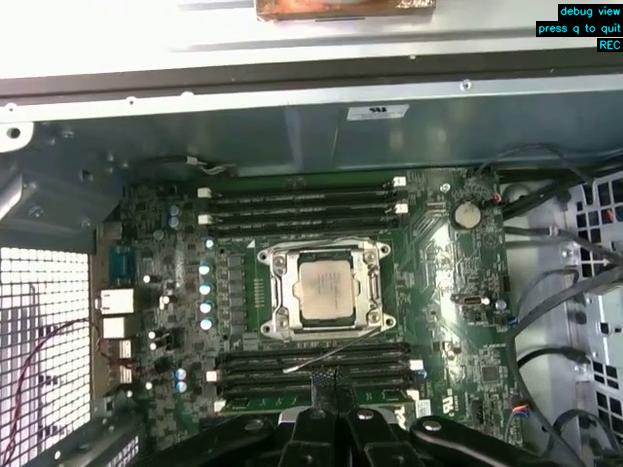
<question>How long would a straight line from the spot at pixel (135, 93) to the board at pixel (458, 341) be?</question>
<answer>26.9 centimeters.</answer>
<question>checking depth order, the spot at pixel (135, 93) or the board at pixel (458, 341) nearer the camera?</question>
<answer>The spot at pixel (135, 93).</answer>
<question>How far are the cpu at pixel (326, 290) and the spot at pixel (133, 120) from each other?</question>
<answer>17.8 centimeters.</answer>
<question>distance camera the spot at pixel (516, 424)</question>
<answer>29.0 centimeters.</answer>
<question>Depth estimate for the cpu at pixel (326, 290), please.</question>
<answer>29.0 centimeters.</answer>
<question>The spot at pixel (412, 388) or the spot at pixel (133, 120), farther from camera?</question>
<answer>The spot at pixel (412, 388).</answer>
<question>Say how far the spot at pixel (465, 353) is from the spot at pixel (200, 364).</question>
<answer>20.3 centimeters.</answer>
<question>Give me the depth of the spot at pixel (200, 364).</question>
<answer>29.3 centimeters.</answer>
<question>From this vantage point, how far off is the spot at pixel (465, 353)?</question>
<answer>29.5 centimeters.</answer>
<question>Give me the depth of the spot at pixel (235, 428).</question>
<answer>10.4 centimeters.</answer>
